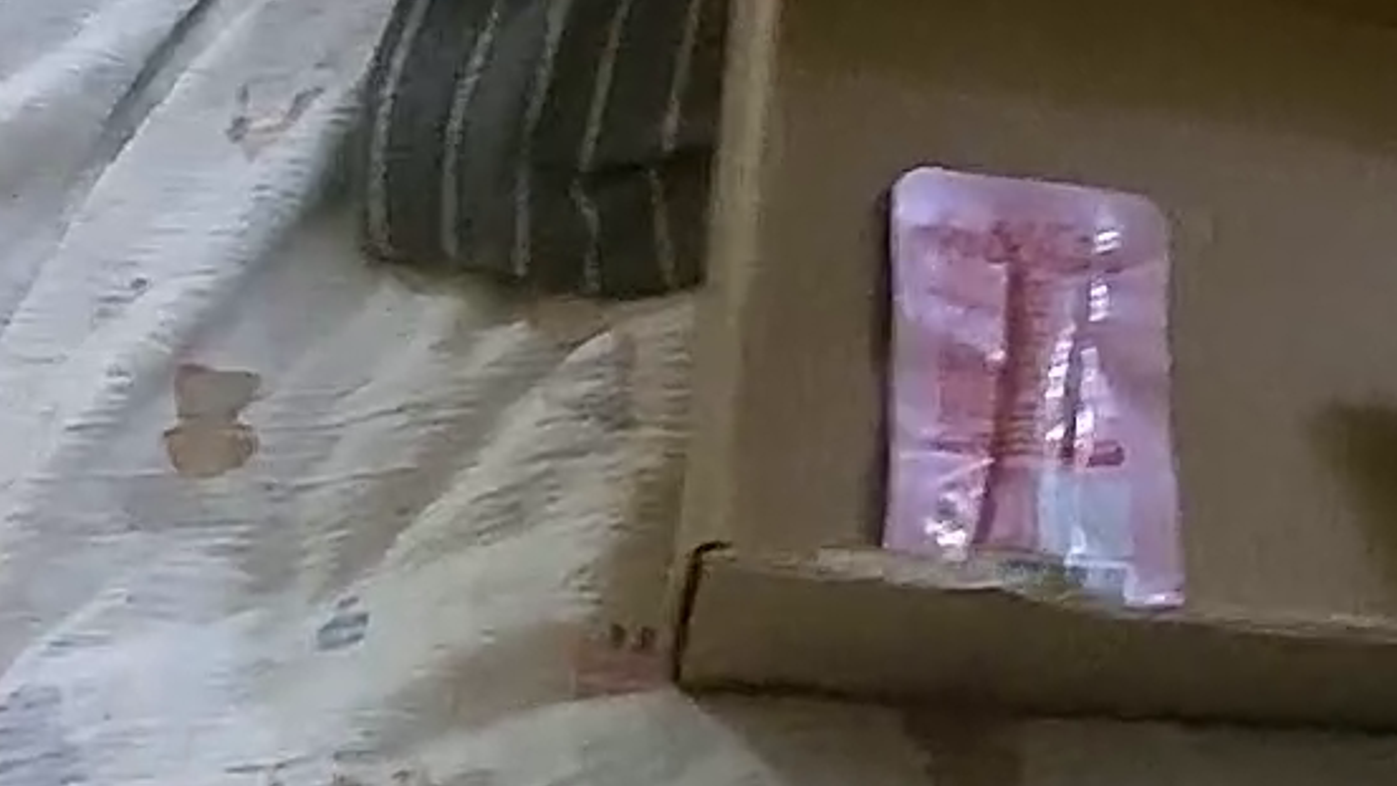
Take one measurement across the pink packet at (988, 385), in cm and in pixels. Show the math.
Real size ≈ 5.9 cm
Edge pixels: (888, 383), (1169, 389)
Size in the image = √((1169 − 888)² + (389 − 383)²) = 281 px
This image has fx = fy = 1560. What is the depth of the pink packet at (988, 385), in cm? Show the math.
Distance = focal length × real size ÷ size in the image = 1560 × 5.9 ÷ 281 = 32.8 cm
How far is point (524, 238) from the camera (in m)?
0.317
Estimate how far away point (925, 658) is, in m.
0.237
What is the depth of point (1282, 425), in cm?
31.4
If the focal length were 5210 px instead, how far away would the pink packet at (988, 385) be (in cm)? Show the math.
Distance = focal length × real size ÷ size in the image = 5210 × 5.9 ÷ 281 = 109.4 cm
